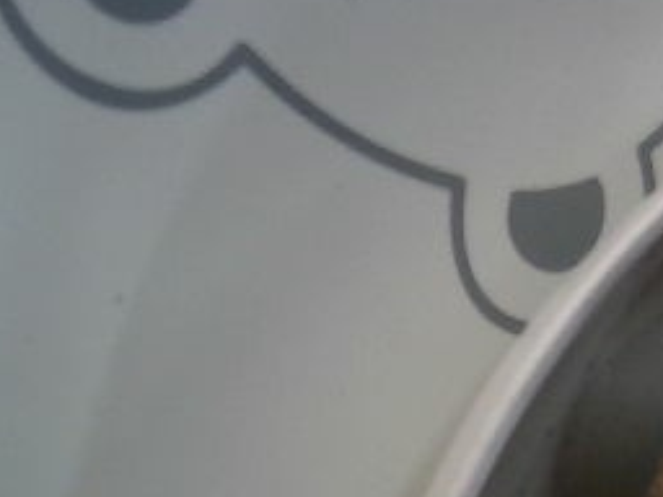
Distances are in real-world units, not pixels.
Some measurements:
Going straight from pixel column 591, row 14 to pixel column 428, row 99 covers 3.0 cm.
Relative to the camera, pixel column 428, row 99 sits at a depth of 17.4 cm.
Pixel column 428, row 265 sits 17.8 cm from the camera.
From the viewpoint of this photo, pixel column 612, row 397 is 18.5 cm away.
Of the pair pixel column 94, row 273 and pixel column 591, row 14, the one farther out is pixel column 591, row 14.
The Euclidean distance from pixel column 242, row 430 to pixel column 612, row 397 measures 5.8 cm.
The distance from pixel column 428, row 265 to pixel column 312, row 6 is 4.0 cm.
